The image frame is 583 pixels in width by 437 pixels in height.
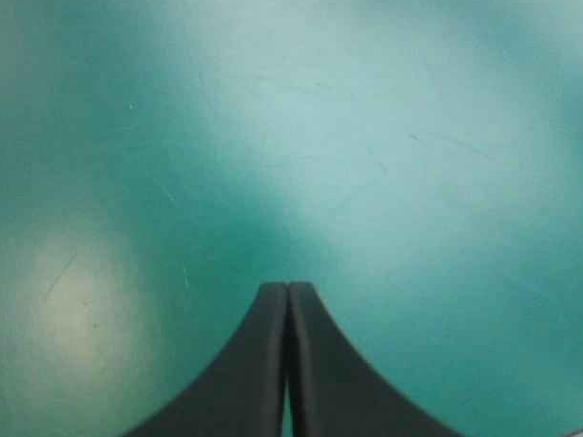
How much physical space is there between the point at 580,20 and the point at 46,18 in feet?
0.973

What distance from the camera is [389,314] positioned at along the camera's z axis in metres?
0.269

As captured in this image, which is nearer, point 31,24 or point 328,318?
point 328,318

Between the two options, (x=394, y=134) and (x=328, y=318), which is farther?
(x=394, y=134)

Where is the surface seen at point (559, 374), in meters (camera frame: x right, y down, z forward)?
(0.152, 0.089, 0.277)

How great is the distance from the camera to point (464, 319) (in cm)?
27.2

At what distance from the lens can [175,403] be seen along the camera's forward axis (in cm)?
6.9

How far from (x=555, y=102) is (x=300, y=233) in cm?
16.4

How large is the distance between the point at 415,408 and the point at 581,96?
0.267 meters

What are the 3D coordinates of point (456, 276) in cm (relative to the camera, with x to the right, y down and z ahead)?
(9.3, 3.3, 27.1)

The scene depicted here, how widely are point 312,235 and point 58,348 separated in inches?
5.90

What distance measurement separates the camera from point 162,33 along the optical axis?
0.827 ft

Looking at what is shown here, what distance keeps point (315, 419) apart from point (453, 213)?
0.735 feet

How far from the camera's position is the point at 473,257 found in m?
0.271

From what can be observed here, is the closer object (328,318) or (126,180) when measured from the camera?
(328,318)

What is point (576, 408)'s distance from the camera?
10.98 inches

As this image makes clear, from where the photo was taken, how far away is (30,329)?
257 millimetres

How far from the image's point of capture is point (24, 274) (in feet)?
0.837

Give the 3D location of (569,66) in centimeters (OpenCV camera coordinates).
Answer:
(15.8, -8.7, 26.8)

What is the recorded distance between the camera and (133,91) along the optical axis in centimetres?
25.3

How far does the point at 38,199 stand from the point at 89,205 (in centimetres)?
2.7
